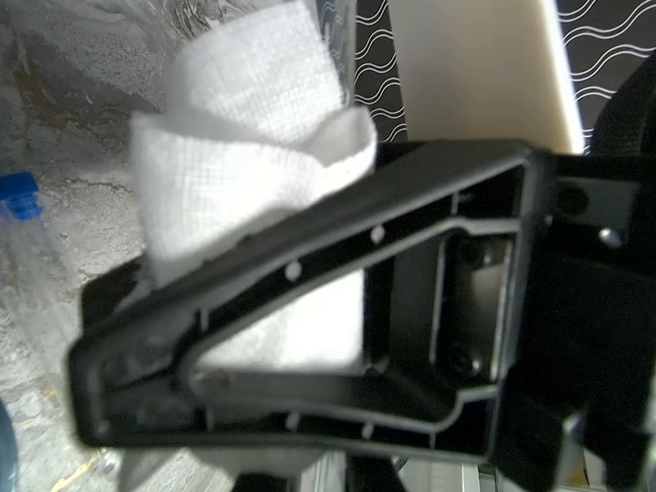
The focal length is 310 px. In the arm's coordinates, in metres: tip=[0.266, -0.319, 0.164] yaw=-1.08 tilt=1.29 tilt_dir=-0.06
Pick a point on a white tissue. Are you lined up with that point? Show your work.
White tissue: pixel (246, 151)
Spot straight below the gripper: (67, 397)
Offset right in the picture ≈ -0.062 m, after correcting for the viewing angle (in raw pixels, the point is right of the landing spot)
Offset up in the picture ≈ 0.037 m
Picture right, in the arm's axes = (cos(yaw), sin(yaw)) = (cos(-1.08), sin(-1.08)) = (0.471, -0.882)
Picture up, in the arm's axes = (-sin(yaw), cos(yaw)) = (0.882, 0.471)
Move = offset right · picture right + offset up · picture up = -0.062 · (0.471, -0.882) + 0.037 · (0.882, 0.471) = (0.003, 0.072) m
Goal = tip + move = (0.266, -0.319) + (0.003, 0.072) = (0.269, -0.247) m
Length of the move = √(0.003² + 0.072²) = 0.072 m
Lined up (within 0.02 m)? 0.072 ≥ 0.02, so no
